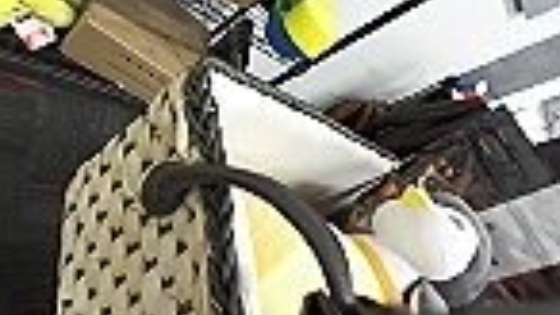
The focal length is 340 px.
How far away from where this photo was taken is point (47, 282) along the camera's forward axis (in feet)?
2.19

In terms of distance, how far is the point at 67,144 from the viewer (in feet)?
2.55

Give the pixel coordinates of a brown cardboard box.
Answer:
[132,36]

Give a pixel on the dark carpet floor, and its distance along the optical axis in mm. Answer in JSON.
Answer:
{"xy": [9, 163], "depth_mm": 675}

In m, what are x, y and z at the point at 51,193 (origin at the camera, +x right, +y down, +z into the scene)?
(-0.492, 0.079, 0.721)

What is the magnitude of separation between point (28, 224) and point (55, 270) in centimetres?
10.8

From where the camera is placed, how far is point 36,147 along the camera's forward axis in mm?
723

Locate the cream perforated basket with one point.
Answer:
(132, 247)

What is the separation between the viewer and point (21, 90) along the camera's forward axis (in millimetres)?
733

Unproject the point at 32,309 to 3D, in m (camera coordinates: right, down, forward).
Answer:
(-0.473, 0.290, 0.635)

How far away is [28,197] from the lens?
2.247 ft

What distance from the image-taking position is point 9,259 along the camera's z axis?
630 millimetres

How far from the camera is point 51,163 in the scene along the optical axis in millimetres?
738

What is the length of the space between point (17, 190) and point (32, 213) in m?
0.06

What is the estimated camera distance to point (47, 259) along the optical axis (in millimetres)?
678
